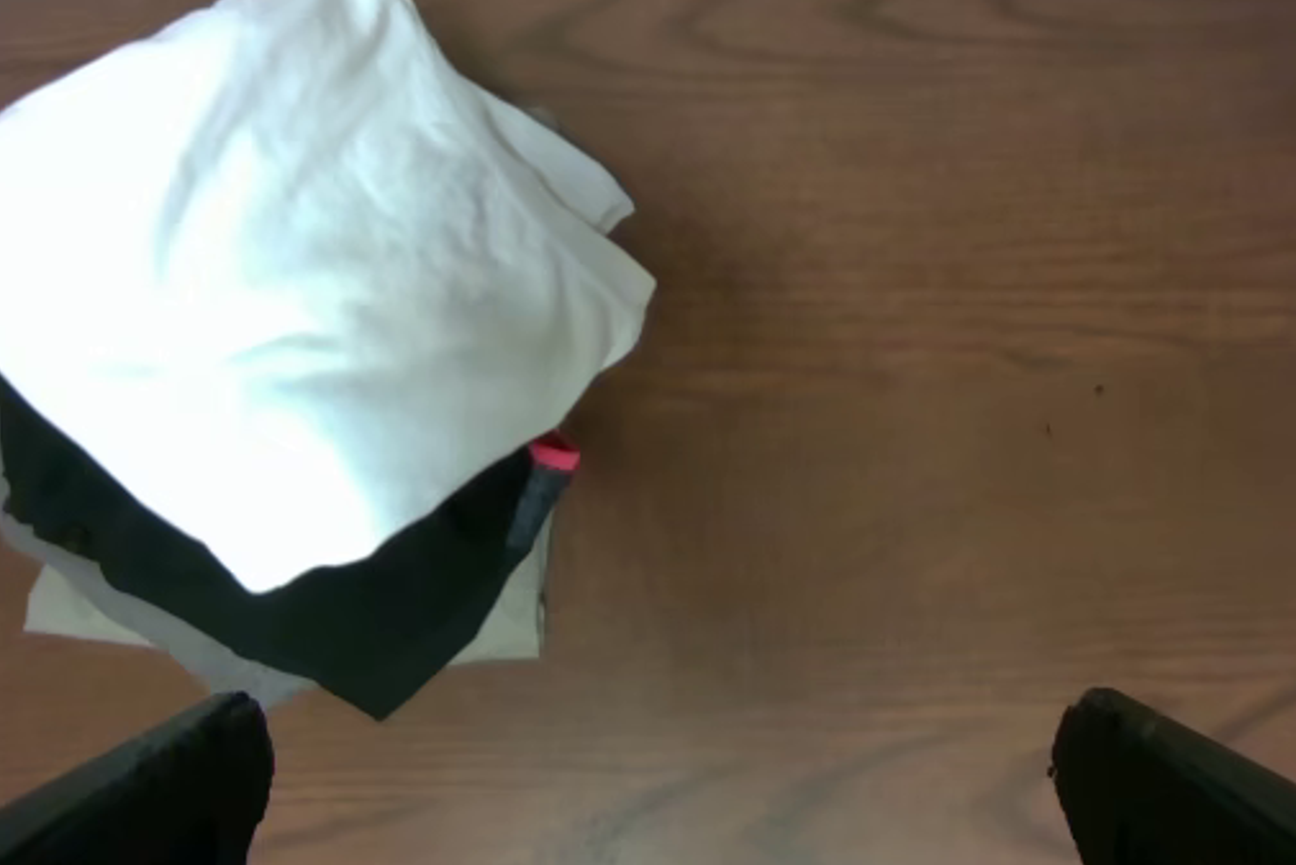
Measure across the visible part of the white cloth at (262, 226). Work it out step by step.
Actual size ≈ 17.9 cm
Edges: (108, 56), (480, 467)
Apparent size = √((480 − 108)² + (467 − 56)²) = 554 px
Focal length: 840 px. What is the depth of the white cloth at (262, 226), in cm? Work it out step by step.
Distance = focal length × actual size ÷ apparent size = 840 × 17.9 ÷ 554 = 27.1 cm
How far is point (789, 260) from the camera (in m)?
0.480
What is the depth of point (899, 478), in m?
0.445
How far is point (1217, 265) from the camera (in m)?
0.478
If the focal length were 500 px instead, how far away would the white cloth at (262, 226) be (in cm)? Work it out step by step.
Distance = focal length × actual size ÷ apparent size = 500 × 17.9 ÷ 554 = 16.2 cm
